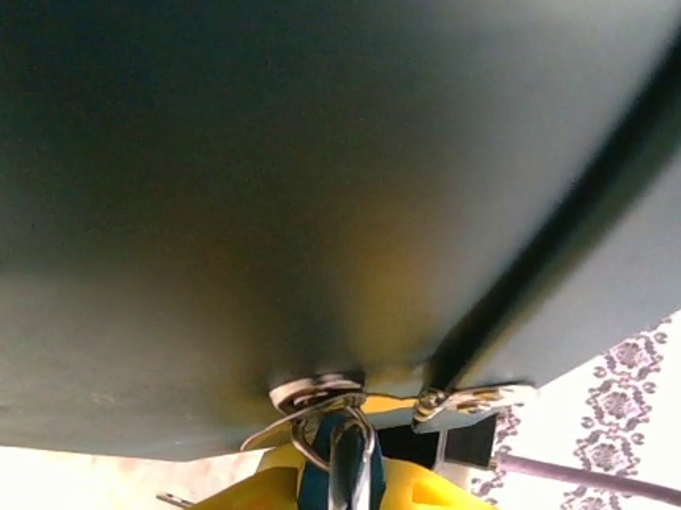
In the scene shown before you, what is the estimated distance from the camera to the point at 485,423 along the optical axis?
0.714ft

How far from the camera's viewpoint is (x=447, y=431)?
212 mm

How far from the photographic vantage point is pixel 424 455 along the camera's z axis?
0.669 feet

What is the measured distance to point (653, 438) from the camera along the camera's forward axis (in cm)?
68.5

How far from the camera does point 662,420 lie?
68.9 centimetres

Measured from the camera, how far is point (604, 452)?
0.69m

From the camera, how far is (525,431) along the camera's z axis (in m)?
0.70
